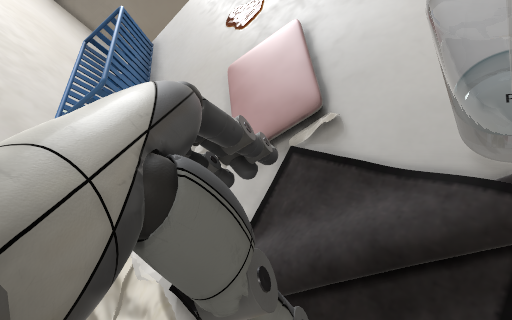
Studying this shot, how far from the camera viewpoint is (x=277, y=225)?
0.274 m

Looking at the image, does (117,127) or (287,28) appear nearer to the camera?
(117,127)

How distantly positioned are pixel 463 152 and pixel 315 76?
15.6 centimetres

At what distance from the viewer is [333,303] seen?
0.714 ft

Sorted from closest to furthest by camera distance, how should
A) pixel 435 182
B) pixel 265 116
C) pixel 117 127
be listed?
pixel 117 127 < pixel 435 182 < pixel 265 116

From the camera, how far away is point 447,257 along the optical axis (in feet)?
0.611

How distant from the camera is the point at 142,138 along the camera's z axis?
86mm

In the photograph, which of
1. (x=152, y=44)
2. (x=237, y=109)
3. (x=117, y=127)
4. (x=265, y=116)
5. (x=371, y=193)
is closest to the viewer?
(x=117, y=127)

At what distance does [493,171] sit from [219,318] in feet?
0.630

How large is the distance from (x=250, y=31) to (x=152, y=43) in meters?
0.309

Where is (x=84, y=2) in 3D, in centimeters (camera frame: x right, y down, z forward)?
(-98.8, -90.8, 187.0)

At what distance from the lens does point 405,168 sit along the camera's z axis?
23.7 cm

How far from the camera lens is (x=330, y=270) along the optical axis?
214mm

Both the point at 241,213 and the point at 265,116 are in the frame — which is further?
the point at 265,116

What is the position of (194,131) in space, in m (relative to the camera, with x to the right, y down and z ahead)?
(-0.022, -0.010, 0.118)

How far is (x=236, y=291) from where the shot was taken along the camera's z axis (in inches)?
3.95

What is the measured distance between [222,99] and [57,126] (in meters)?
0.356

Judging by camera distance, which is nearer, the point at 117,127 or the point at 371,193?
the point at 117,127

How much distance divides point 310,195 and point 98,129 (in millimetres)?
212

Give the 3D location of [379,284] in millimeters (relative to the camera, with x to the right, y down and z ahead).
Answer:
(79, 79, 207)

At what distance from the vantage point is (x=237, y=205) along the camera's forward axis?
100 mm

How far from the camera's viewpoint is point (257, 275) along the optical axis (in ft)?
0.359

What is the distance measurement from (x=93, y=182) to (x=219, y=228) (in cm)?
3.7
